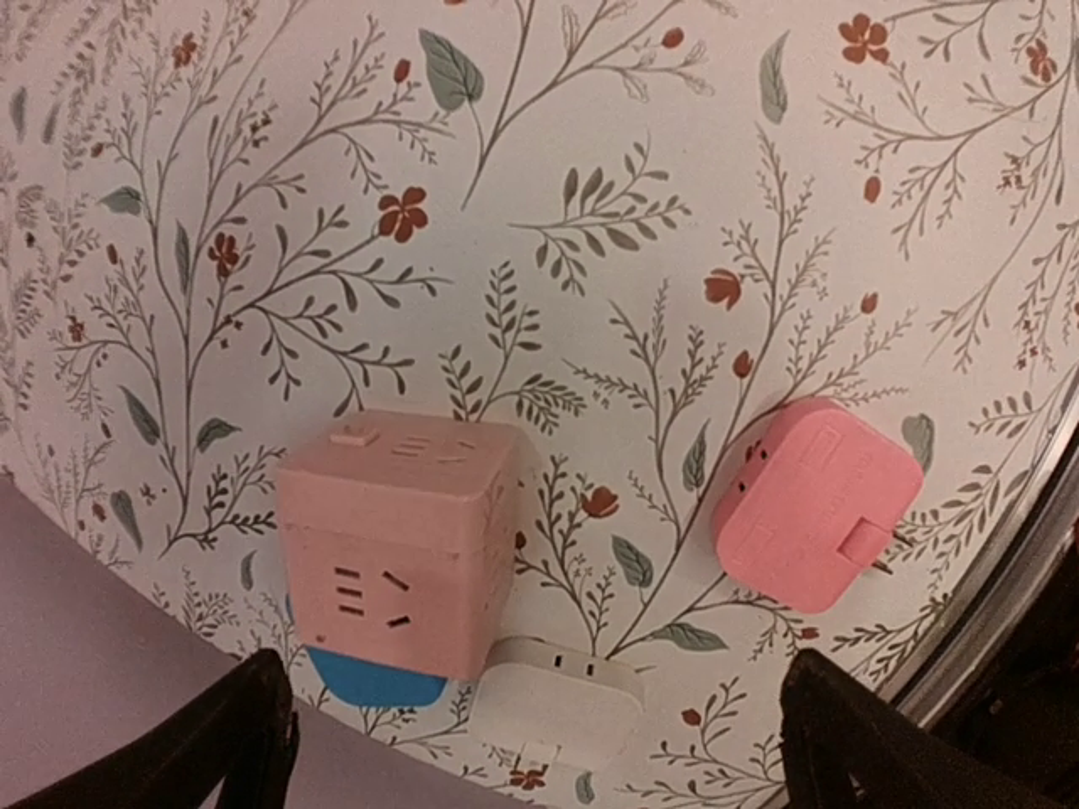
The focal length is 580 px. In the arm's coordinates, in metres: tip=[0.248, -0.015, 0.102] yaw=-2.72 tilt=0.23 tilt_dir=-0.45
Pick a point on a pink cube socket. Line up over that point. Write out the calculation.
Pink cube socket: at (397, 523)
Where the gripper would land: (582, 477)
Gap right in the image ≈ -0.042 m
Gap up in the image ≈ 0.010 m, ignoring height (the point only appears below the landing spot because of the viewpoint)
Image right, in the arm's axes = (cos(yaw), sin(yaw)) = (cos(-2.72), sin(-2.72)) = (-0.912, -0.409)
Image up, in the arm's axes = (-sin(yaw), cos(yaw)) = (0.409, -0.912)
Move = gap right × image right + gap up × image up = -0.042 × (-0.912, -0.409) + 0.010 × (0.409, -0.912) = (0.042, 0.008) m
New position = tip + move = (0.248, -0.015) + (0.042, 0.008) = (0.290, -0.007) m
Distance to move = √(0.042² + 0.008²) = 0.043 m
Lined up already (within 0.02 m)? 0.043 ≥ 0.02, so no
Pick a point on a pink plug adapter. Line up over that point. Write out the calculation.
Pink plug adapter: at (820, 506)
Where the gripper would land: (582, 477)
Gap right in the image ≈ 0.077 m
Gap up in the image ≈ 0.000 m
Image right, in the arm's axes = (cos(yaw), sin(yaw)) = (cos(-2.72), sin(-2.72)) = (-0.912, -0.409)
Image up, in the arm's axes = (-sin(yaw), cos(yaw)) = (0.409, -0.912)
Move = gap right × image right + gap up × image up = 0.077 × (-0.912, -0.409) + 0.000 × (0.409, -0.912) = (-0.070, -0.031) m
New position = tip + move = (0.248, -0.015) + (-0.070, -0.031) = (0.178, -0.046) m
Distance to move = √((-0.070)² + (-0.031)²) = 0.077 m
Lined up already (within 0.02 m)? 0.077 ≥ 0.02, so no
